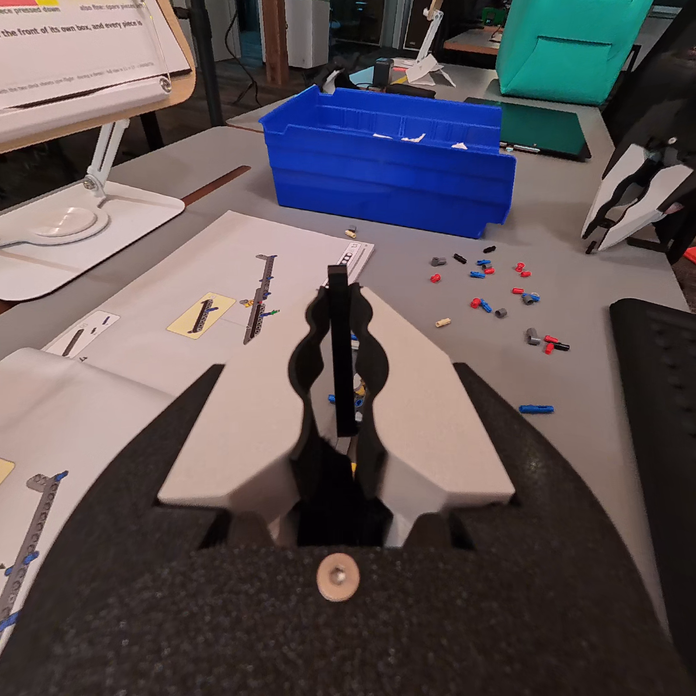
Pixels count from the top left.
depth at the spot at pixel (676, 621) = 0.18 meters
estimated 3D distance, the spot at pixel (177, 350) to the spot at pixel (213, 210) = 0.25 meters
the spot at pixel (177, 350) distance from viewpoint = 0.28 meters
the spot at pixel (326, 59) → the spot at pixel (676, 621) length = 6.00 meters
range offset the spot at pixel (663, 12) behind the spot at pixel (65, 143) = 2.53 meters
